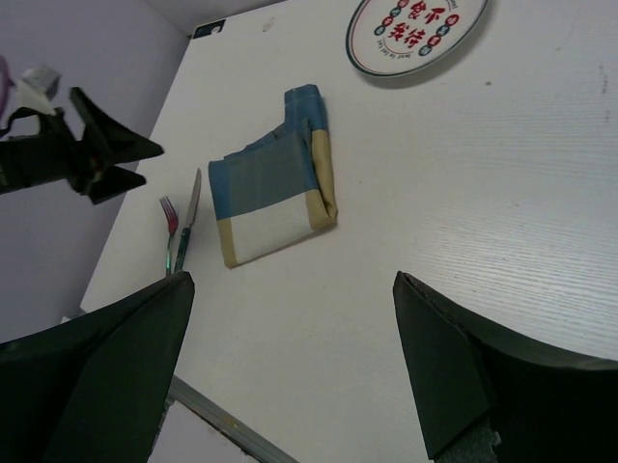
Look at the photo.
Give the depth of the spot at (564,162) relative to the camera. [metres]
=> 0.367 m.
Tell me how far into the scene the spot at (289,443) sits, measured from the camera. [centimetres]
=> 43.8 cm.
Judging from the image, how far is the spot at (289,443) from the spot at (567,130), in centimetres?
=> 45.2 cm.
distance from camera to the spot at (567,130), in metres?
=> 0.375 m.
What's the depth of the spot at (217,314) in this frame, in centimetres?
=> 56.6 cm.
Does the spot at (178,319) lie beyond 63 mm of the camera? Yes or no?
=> Yes.
